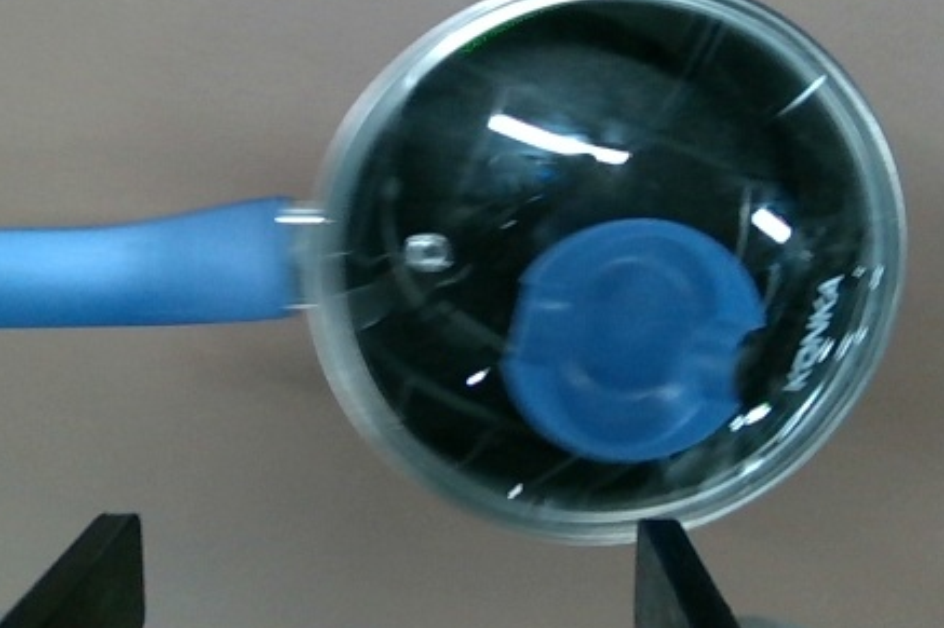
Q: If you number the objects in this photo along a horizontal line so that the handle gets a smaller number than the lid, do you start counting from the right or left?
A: Left
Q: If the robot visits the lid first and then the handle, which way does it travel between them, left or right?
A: Left
